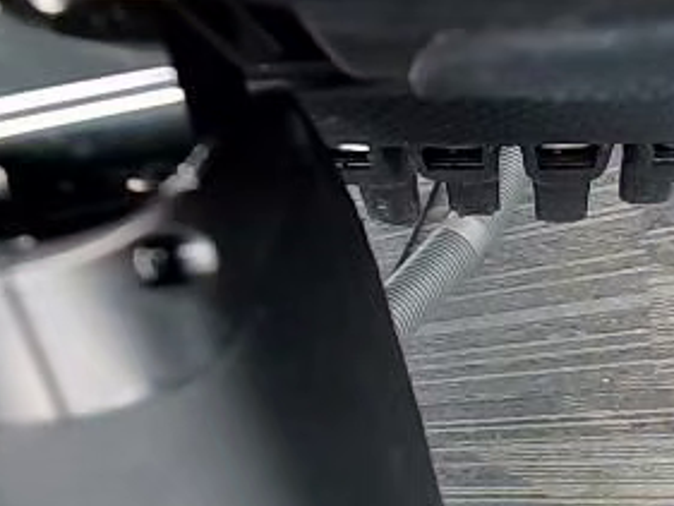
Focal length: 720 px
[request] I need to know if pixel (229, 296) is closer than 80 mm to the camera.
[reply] yes
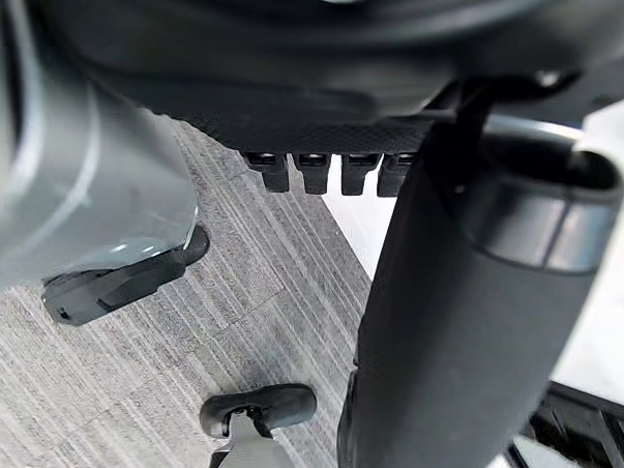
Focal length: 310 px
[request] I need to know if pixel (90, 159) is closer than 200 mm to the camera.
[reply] yes
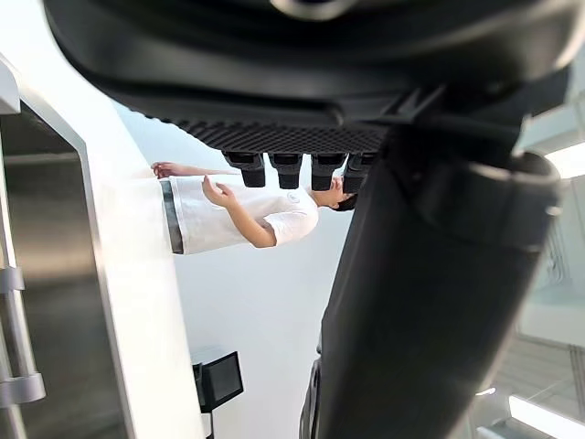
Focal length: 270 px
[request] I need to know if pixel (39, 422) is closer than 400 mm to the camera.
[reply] yes
